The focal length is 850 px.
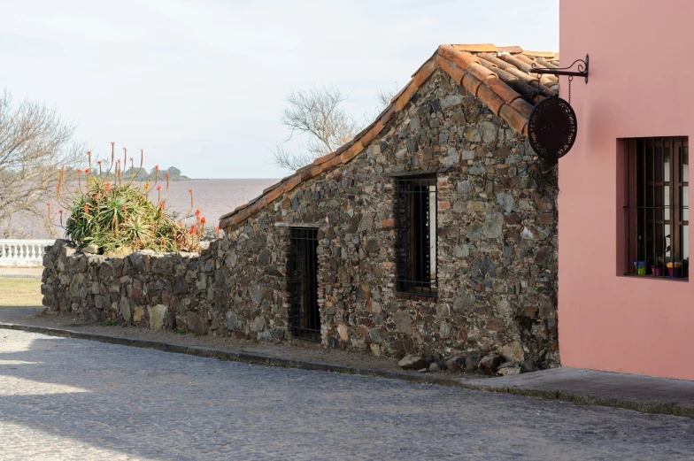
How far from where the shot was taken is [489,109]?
10586mm

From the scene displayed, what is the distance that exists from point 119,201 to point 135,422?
11.7 metres

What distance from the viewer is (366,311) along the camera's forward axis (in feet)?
41.1

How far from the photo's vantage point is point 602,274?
9539mm

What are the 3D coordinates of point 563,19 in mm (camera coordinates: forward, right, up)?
(10031, 2555, 2487)

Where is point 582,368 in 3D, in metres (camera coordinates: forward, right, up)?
(9.72, 2.70, -1.58)

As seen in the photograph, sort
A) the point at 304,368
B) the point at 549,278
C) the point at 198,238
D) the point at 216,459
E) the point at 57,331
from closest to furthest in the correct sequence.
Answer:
the point at 216,459, the point at 549,278, the point at 304,368, the point at 57,331, the point at 198,238

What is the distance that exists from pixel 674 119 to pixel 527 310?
284 cm

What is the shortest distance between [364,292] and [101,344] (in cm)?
551

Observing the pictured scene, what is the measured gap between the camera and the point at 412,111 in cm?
1178

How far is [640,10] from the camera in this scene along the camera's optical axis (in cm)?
905

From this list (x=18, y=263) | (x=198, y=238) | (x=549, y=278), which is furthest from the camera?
(x=18, y=263)

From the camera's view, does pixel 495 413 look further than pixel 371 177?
No

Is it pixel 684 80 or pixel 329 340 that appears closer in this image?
pixel 684 80

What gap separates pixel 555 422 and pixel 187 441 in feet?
10.6

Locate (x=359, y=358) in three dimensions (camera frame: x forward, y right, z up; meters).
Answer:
(12.30, 0.19, -1.86)

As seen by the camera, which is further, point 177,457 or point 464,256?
point 464,256

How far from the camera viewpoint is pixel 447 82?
36.7 ft

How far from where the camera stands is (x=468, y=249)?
36.0ft

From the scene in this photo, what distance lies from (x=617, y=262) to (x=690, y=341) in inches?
47.6

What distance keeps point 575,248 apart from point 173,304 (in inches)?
343

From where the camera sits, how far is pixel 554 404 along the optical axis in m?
8.37

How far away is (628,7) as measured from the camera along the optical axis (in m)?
9.19
